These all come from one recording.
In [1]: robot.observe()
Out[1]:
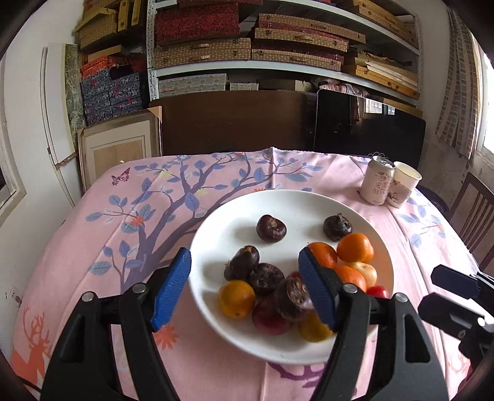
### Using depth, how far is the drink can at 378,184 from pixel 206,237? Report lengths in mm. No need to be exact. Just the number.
330

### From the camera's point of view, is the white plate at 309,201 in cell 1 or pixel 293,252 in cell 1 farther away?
white plate at 309,201 in cell 1

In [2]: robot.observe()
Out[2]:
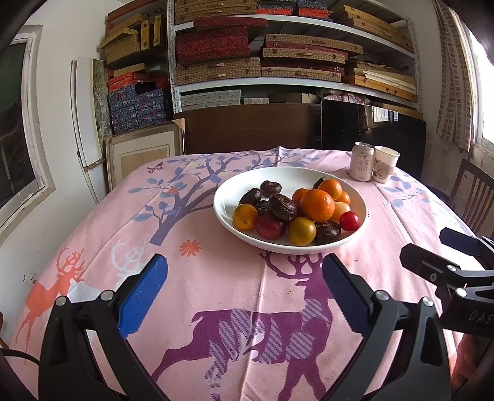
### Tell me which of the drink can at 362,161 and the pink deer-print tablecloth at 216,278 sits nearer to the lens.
pink deer-print tablecloth

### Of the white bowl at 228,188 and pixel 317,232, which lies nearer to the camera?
pixel 317,232

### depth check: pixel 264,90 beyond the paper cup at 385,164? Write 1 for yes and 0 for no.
1

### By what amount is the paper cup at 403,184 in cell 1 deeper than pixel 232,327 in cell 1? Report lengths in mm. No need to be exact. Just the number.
139

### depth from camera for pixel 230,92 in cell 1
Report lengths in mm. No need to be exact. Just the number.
899

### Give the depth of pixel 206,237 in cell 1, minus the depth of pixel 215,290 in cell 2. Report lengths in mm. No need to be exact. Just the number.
34

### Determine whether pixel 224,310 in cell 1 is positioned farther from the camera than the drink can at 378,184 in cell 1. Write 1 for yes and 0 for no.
0

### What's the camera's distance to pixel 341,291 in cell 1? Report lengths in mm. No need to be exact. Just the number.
70

